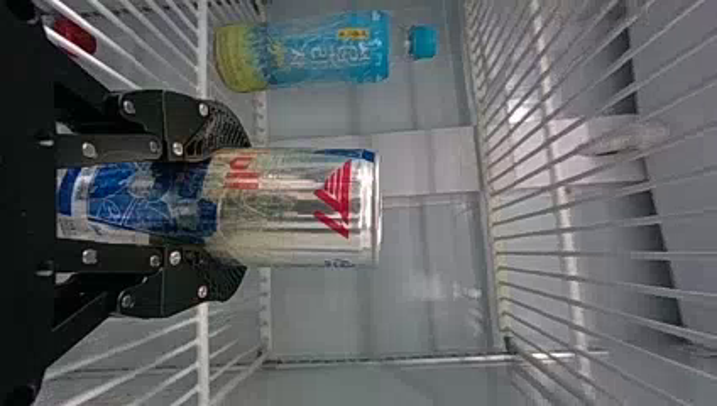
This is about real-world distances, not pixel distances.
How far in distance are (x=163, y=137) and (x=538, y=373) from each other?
375 millimetres

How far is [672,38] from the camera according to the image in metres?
0.393

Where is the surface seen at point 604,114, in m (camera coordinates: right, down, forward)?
(0.306, -0.111, 0.464)

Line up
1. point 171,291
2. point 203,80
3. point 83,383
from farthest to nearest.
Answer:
1. point 83,383
2. point 203,80
3. point 171,291

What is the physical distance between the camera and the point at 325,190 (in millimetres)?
142

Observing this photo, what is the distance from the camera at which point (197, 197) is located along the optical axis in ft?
0.480

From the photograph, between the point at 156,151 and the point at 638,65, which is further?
the point at 638,65

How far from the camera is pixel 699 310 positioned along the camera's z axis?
38.6cm

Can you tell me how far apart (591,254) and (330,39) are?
10.56 inches

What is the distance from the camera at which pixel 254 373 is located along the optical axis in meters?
0.402

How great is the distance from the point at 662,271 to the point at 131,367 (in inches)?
25.27

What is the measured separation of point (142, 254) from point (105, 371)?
426 mm

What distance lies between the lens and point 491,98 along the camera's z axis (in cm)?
42.1

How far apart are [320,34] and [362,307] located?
312 millimetres

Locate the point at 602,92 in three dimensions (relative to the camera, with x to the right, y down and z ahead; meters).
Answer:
(0.306, -0.140, 0.467)

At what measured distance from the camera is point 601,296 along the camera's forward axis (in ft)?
1.437

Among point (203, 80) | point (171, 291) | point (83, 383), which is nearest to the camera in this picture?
point (171, 291)

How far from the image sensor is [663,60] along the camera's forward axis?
403 mm

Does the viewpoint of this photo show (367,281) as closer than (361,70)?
No

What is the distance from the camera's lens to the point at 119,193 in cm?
15.0

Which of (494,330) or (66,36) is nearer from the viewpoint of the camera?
(66,36)

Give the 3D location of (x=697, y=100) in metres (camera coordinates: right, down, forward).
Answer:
(0.335, -0.101, 0.366)

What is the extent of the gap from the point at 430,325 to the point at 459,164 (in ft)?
0.662
